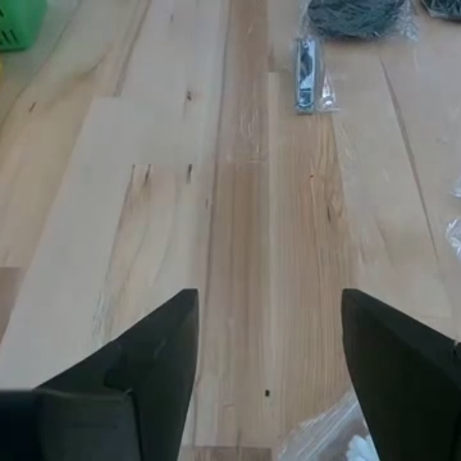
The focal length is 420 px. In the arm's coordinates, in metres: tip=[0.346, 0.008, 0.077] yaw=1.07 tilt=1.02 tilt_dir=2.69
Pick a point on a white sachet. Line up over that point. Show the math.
White sachet: at (339, 434)
Where the gripper would land: (278, 405)
Offset right in the image ≈ 0.025 m
Offset up in the image ≈ -0.012 m
Image right, in the arm's axes = (cos(yaw), sin(yaw)) = (cos(1.07), sin(1.07)) = (0.480, 0.877)
Image up, in the arm's axes = (-sin(yaw), cos(yaw)) = (-0.877, 0.480)
Move = offset right * image right + offset up * image up = 0.025 * (0.480, 0.877) + (-0.012) * (-0.877, 0.480) = (0.023, 0.016) m
Goal = tip + move = (0.346, 0.008) + (0.023, 0.016) = (0.369, 0.024) m
Distance to move = sqrt(0.023^2 + 0.016^2) = 0.028 m
Lined up before moving (within 0.02 m)? 0.028 >= 0.02, so no
